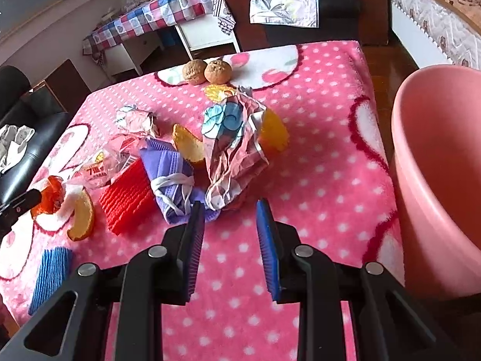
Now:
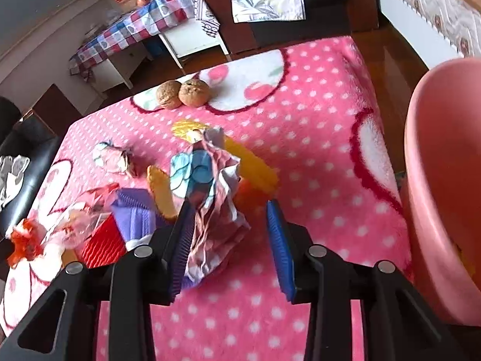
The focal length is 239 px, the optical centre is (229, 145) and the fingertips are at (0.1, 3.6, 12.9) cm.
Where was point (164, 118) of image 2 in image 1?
[188, 92]
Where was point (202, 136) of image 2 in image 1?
[234, 93]
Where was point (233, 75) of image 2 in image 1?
[253, 62]
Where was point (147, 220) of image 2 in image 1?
[175, 160]
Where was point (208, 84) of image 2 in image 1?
[231, 66]
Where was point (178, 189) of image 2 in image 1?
[210, 132]
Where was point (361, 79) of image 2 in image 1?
[362, 75]
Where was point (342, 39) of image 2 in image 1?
[350, 43]
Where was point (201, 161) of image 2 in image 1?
[232, 111]
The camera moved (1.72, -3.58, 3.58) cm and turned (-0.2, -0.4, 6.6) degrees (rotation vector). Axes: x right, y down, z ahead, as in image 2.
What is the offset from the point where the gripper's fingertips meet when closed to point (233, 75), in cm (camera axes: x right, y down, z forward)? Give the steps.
Same point in image 1: (253, 62)
Lens distortion: too large to triangulate
Depth ~ 28.0 cm
Right of the camera ~ 0.4 cm
Down from the camera ~ -8.5 cm
From the fingertips = (right, down, depth) - fingertips = (0.4, -8.5, 28.0) - (0.1, 3.6, 12.9) = (0.3, -12.1, 15.1) cm
Between the fingers? no
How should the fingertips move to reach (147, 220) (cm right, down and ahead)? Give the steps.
Same point in image 1: (175, 160)
Lens distortion: too large to triangulate
Depth ~ 15.4 cm
Right of the camera ~ -5.8 cm
Down from the camera ~ 5.2 cm
From the fingertips = (right, down, depth) - fingertips = (-5.8, 5.2, 15.4) - (0.1, 3.6, 12.9) = (-5.9, 1.6, 2.5) cm
Between the fingers? no
